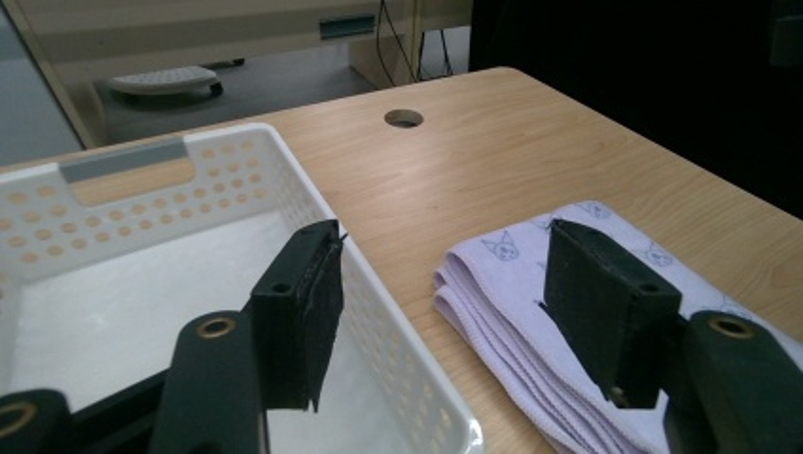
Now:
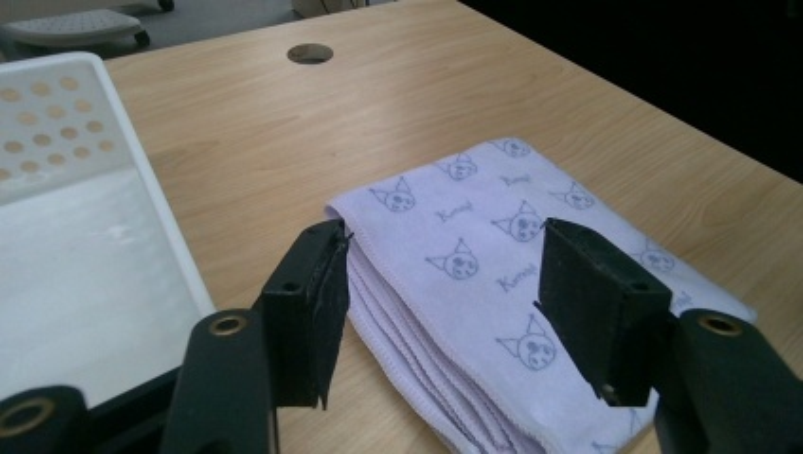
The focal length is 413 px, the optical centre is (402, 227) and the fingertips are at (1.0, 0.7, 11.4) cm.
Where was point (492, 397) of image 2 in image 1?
[607, 416]
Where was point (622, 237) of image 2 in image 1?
[700, 292]
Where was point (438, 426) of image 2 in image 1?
[561, 440]
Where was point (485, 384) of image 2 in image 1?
[600, 406]
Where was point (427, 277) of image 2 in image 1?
[537, 315]
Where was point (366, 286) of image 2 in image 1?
[485, 321]
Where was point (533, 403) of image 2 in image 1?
[640, 426]
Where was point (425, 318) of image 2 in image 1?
[541, 350]
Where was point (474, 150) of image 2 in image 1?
[563, 210]
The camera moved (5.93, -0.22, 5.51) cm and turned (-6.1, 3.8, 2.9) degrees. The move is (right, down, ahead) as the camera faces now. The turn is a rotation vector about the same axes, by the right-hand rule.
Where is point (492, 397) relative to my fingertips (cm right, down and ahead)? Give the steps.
Same point in image 1: (607, 416)
Lens distortion: small
With the camera's turn undone = (607, 416) rotated by (6.1, -3.8, -2.9) degrees = (574, 351)
Disparity in x = 574 - 492 = 82 px
Pixels from centre = 574 - 402 = 172 px
Depth = (focal length * move right - pixels from centre * move ahead) / disparity = (413 * 5.93 - 172 * 5.51) / 82 = (2449.09 - 947.72) / 82 = 1501.37 / 82 = 18.3 cm
Right of the camera = (x - centre x) * depth / focal length = (492 - 402) * 18.3 / 413 = 4.0 cm
Down from the camera = (y - centre y) * depth / focal length = (397 - 227) * 18.3 / 413 = 7.5 cm
Offset = (right, down, depth) - fingertips = (4.0, 7.5, 18.3) - (1.0, 0.7, 11.4) = (3.0, 6.8, 6.9) cm
Would the fingertips close on that exact spot? no
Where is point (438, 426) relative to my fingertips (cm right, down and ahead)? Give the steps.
Same point in image 1: (561, 440)
Lens distortion: small
With the camera's turn undone = (561, 440) rotated by (6.1, -3.8, -2.9) degrees = (533, 376)
Disparity in x = 533 - 438 = 95 px
Pixels from centre = 533 - 402 = 131 px
Depth = (focal length * move right - pixels from centre * move ahead) / disparity = (413 * 5.93 - 131 * 5.51) / 95 = (2449.09 - 721.81) / 95 = 1727.28 / 95 = 18.2 cm
Right of the camera = (x - centre x) * depth / focal length = (438 - 402) * 18.2 / 413 = 1.6 cm
Down from the camera = (y - centre y) * depth / focal length = (426 - 227) * 18.2 / 413 = 8.8 cm
Offset = (right, down, depth) - fingertips = (1.6, 8.8, 18.2) - (1.0, 0.7, 11.4) = (0.6, 8.1, 6.8) cm
Would the fingertips close on that exact spot? no
